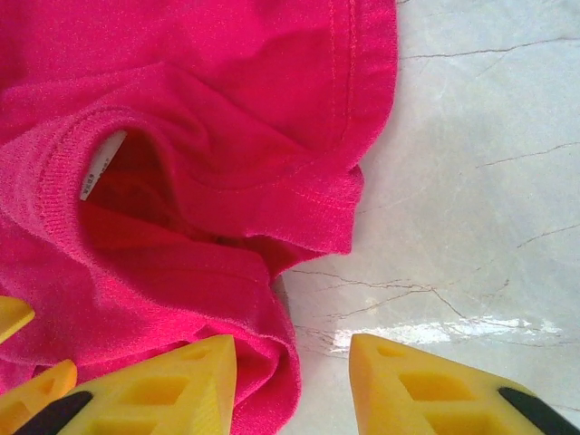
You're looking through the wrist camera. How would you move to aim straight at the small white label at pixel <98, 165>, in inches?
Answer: That's 2.3 in left and 1.6 in up.
